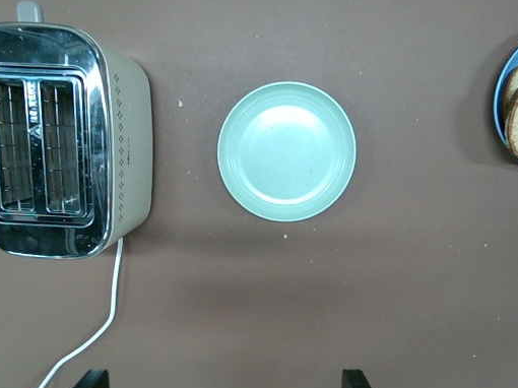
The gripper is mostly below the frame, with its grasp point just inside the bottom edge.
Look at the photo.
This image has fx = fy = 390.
The along-axis distance from the fingertips to the toaster near <58, 107> works out to 28.8 centimetres.
For the TCP to aim directly at the toaster near <58, 107>, the required in-plane correction is 20.6 centimetres to the left and 17.3 centimetres up.
